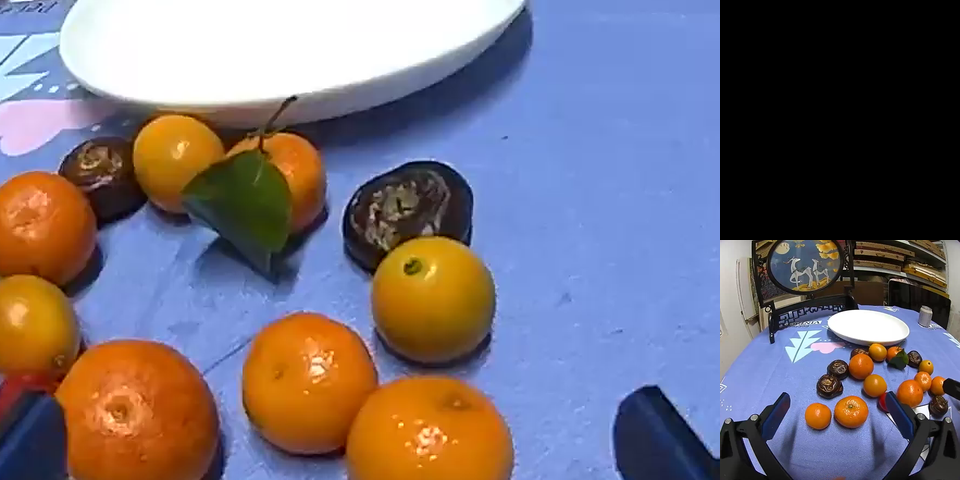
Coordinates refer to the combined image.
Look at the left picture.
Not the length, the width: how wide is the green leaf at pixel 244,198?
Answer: 4 centimeters
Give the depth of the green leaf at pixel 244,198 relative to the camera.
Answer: 21 centimeters
